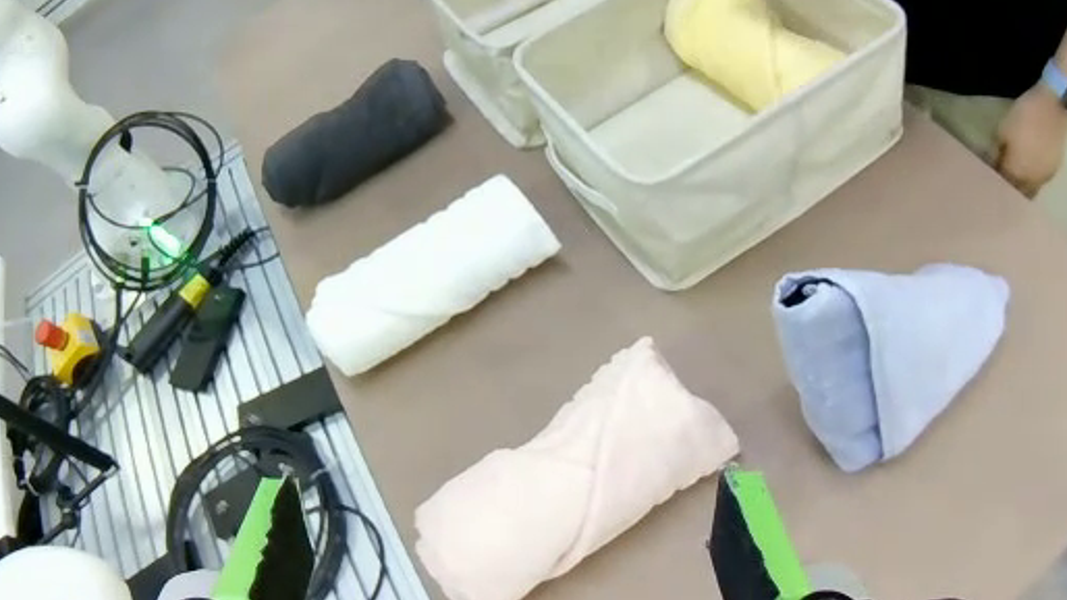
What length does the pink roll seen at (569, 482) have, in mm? 212 mm
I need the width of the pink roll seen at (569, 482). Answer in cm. 8.7 cm
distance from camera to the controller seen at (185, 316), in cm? 95.7 cm
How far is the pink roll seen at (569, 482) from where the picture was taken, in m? 0.469 m
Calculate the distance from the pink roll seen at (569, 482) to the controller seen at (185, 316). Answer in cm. 69.2 cm
